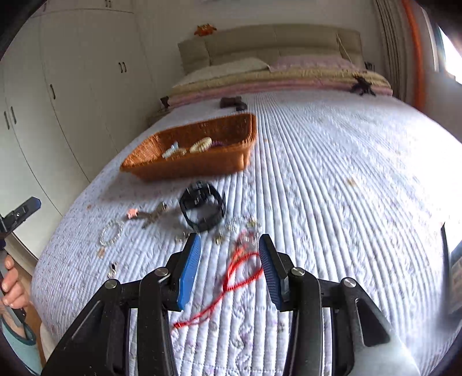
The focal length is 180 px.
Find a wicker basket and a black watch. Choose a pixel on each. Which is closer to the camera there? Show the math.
Wicker basket: at (236, 131), depth ≈ 41.1 cm
Black watch: at (196, 195), depth ≈ 25.5 cm
Depths: 25.5 < 41.1
Answer: black watch
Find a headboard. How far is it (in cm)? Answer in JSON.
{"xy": [265, 42], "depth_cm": 118.7}
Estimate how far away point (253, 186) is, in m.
0.286
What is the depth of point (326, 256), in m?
0.167
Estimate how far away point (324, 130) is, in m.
0.409
